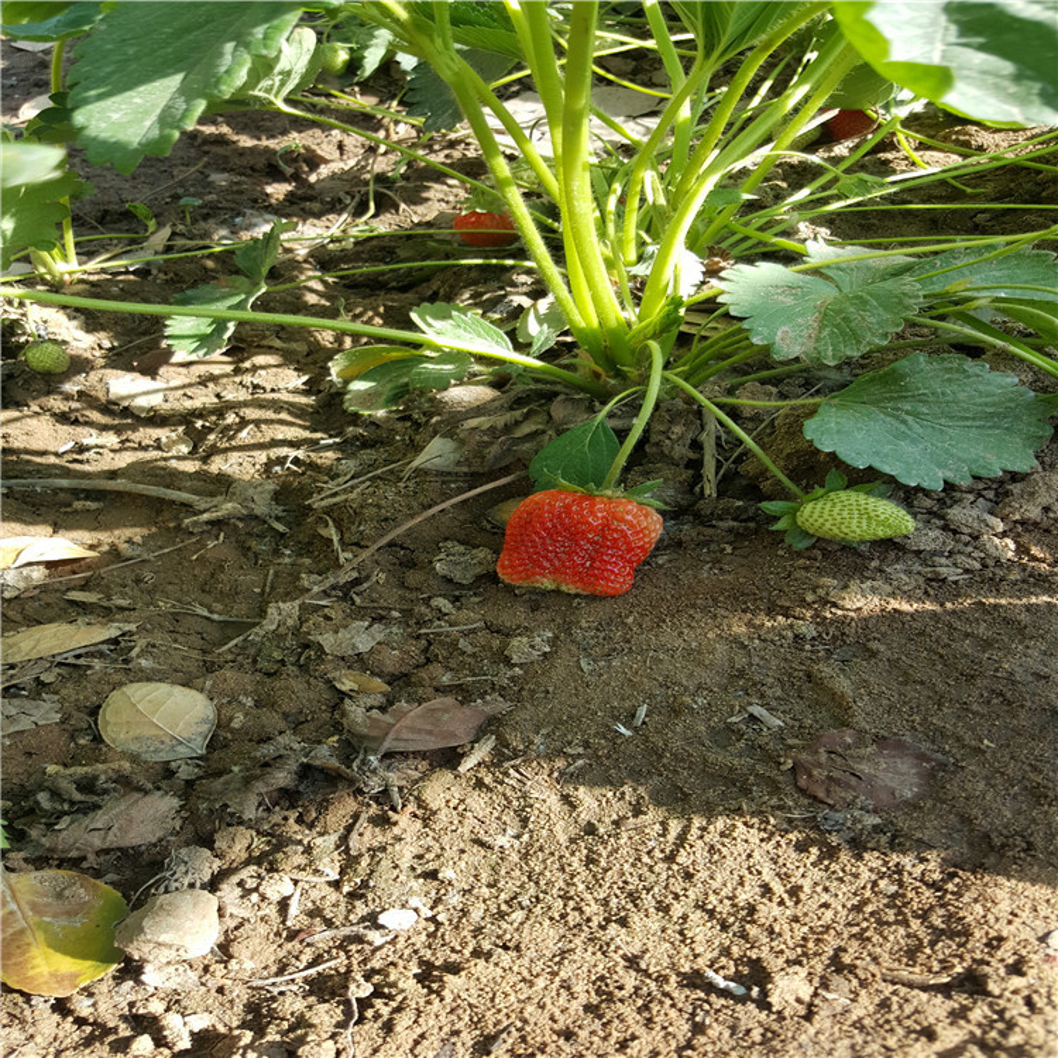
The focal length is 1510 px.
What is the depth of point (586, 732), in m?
0.34
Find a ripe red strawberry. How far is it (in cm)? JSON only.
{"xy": [577, 542], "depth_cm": 36.4}
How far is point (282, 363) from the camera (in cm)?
49.7
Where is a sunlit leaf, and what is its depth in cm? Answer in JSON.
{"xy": [931, 421], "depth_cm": 37.1}
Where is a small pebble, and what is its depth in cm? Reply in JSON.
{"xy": [171, 927], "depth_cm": 30.8}
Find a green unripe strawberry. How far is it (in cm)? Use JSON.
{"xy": [854, 517], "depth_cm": 36.0}
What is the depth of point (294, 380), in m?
0.49
